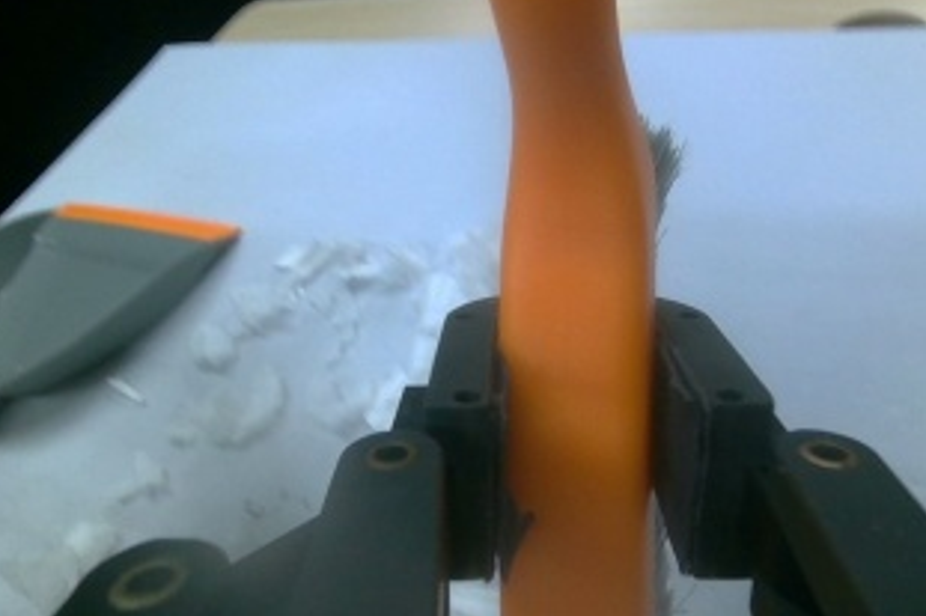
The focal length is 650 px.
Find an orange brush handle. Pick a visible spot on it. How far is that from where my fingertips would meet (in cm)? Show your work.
Where the fingertips would meet: pixel (565, 349), depth ≈ 11.2 cm
Orange brush handle: pixel (573, 313), depth ≈ 8.8 cm
Forward = object depth - fingertip depth = 8.8 - 11.2 = -2.4 cm
Right of the fingertips ≈ -0.1 cm
Down from the fingertips ≈ -0.6 cm
Straight-line distance = √(forward² + right² + down²) = √((-2.4)² + (-0.1)² + (-0.6)²) = 2.5 cm
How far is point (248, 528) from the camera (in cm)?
25.4
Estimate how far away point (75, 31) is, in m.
0.74
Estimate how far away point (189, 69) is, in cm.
52.2
